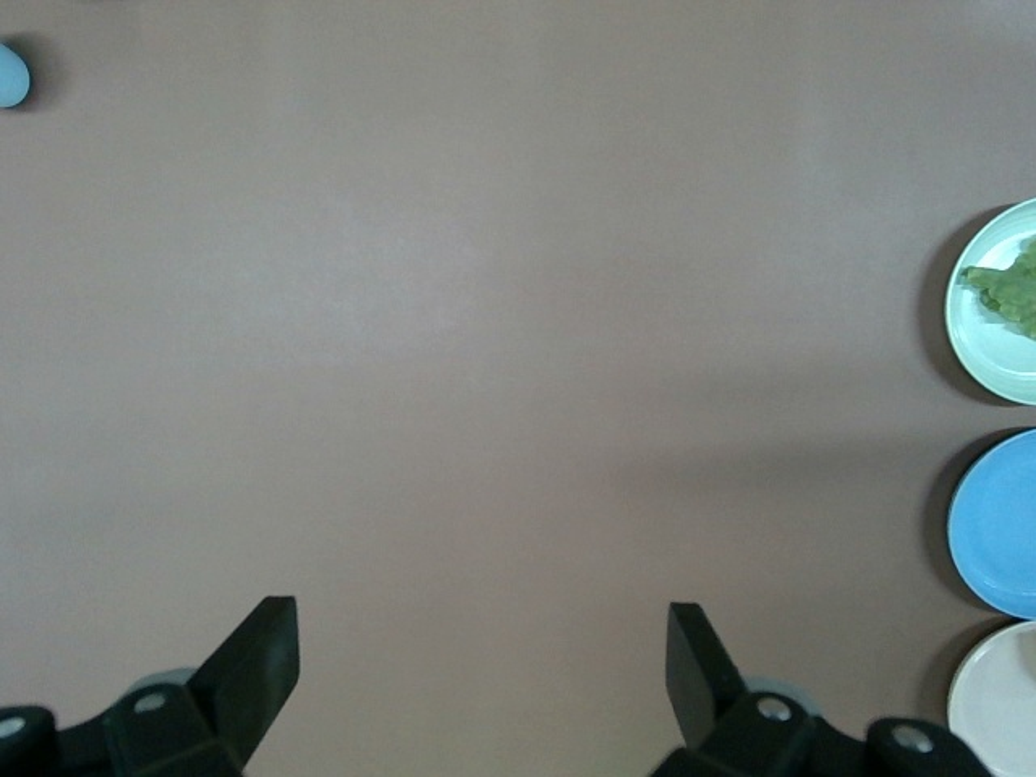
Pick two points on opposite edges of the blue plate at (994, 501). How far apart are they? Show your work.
Physical size ≈ 15.9 cm
Edge pixels: (992, 449), (992, 604)
Apparent size = 604 - 449 = 155 px
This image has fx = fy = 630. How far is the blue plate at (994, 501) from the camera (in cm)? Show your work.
Distance = focal length × physical size / apparent size = 630 × 15.9 / 155 = 64.6 cm
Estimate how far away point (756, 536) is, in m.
0.645
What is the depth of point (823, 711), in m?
0.658
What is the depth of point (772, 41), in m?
0.597
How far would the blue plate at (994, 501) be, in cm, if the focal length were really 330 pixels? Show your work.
Distance = focal length × physical size / apparent size = 330 × 15.9 / 155 = 33.9 cm
